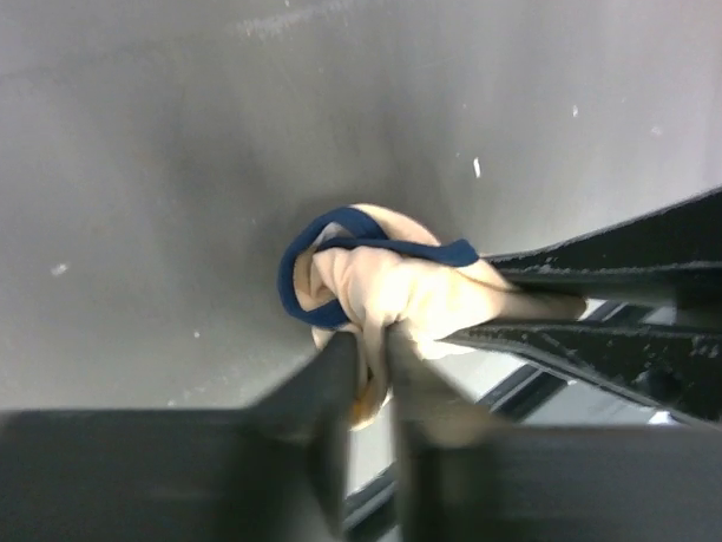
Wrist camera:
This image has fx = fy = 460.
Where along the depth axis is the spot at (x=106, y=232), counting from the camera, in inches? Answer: 5 in
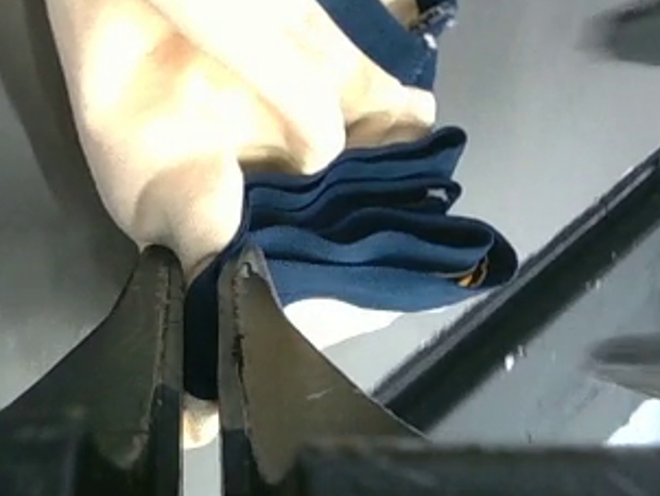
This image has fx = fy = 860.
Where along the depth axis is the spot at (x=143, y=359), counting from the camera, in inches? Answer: 4 in
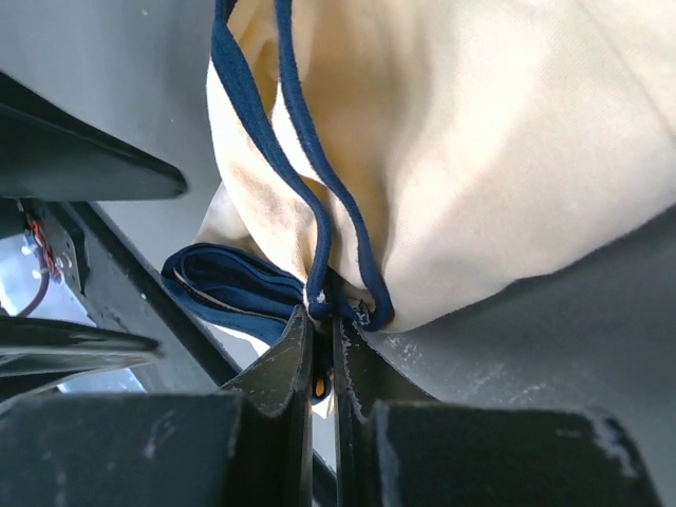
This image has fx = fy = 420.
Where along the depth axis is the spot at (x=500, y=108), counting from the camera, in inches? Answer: 3 in
